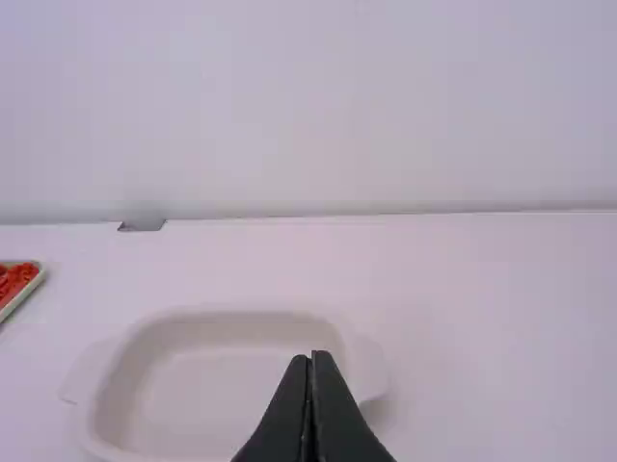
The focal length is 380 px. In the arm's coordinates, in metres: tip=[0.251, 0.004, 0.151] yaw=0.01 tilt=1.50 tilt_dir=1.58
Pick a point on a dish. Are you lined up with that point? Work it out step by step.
Dish: at (88, 380)
Going straight down, the gripper lands: below the picture
Error right in the picture ≈ -0.166 m
Error up in the picture ≈ 0.119 m
Picture right, in the arm's axes = (cos(yaw), sin(yaw)) = (cos(0.01), sin(0.01)) = (1.000, 0.010)
Picture up, in the arm's axes = (-sin(yaw), cos(yaw)) = (-0.010, 1.000)
Move = error right × picture right + error up × picture up = -0.166 × (1.000, 0.010) + 0.119 × (-0.010, 1.000) = (-0.167, 0.117) m
Goal = tip + move = (0.251, 0.004) + (-0.167, 0.117) = (0.084, 0.121) m
Length of the move = √((-0.167)² + 0.117²) = 0.204 m
Lined up (within 0.02 m)? 0.204 ≥ 0.02, so no
